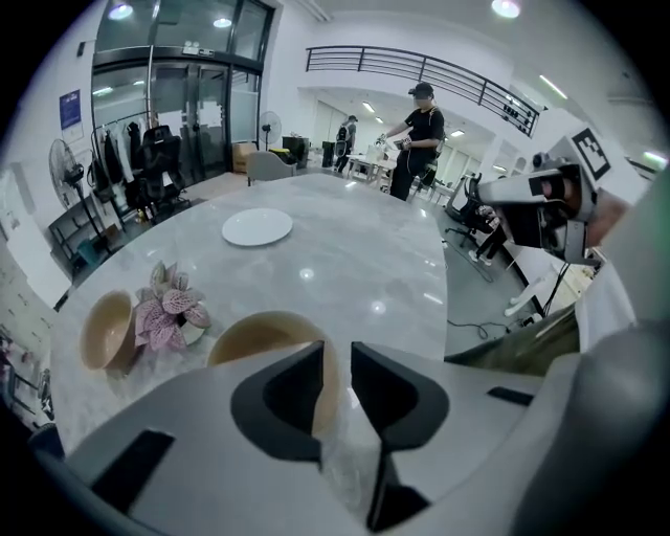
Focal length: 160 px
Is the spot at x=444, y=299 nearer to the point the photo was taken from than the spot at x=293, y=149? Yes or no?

Yes.

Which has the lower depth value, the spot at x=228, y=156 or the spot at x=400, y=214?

The spot at x=400, y=214.

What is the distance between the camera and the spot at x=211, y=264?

23.4 cm.

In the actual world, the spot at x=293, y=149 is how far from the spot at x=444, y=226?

392.4 cm.

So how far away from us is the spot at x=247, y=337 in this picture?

13.9 cm.

